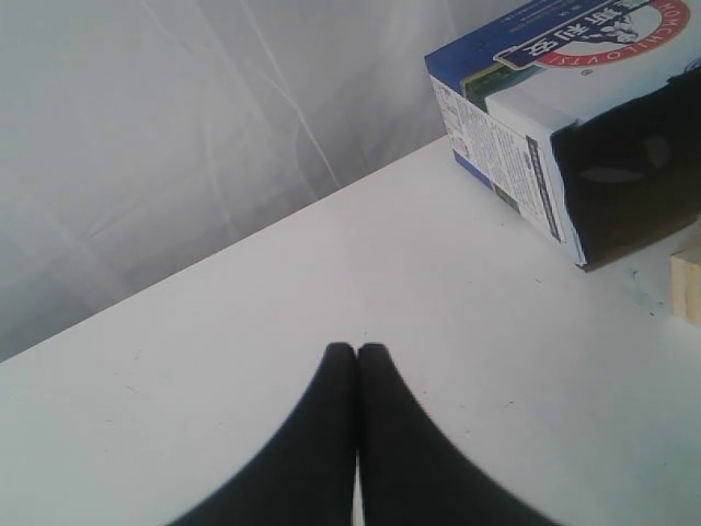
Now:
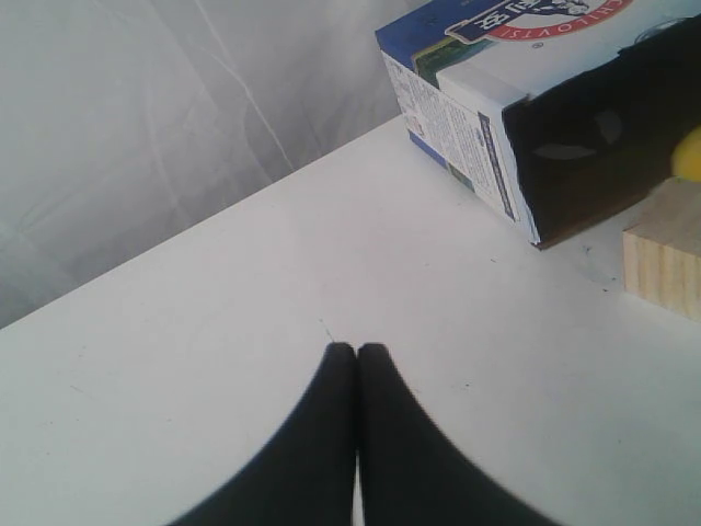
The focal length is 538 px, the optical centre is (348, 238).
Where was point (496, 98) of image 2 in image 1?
[545, 123]
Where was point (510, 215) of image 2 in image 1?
[556, 236]
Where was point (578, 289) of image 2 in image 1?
[625, 312]
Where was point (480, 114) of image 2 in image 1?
[528, 138]
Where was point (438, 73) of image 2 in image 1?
[487, 98]
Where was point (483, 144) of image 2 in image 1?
[530, 167]
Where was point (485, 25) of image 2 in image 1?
[534, 52]
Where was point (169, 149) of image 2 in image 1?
[222, 166]
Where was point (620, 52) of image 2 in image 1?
[669, 80]
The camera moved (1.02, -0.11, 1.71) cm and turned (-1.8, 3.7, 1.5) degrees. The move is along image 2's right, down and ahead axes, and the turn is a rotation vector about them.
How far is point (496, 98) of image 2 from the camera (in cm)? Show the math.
Match in image 1: (545, 123)
Lens distortion: small
Corrected for the turn = (545, 123) rotated by (1.8, -3.7, -1.5) degrees = (505, 103)
Shift in x = 505 - 496 = 9 px, too small to triangulate
Depth ≈ 35.1 cm
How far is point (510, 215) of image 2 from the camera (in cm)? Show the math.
Match in image 1: (556, 236)
Lens distortion: small
Corrected for the turn = (556, 236) rotated by (1.8, -3.7, -1.5) degrees = (517, 214)
Shift in x = 517 - 510 = 7 px, too small to triangulate
Depth ≈ 42.7 cm
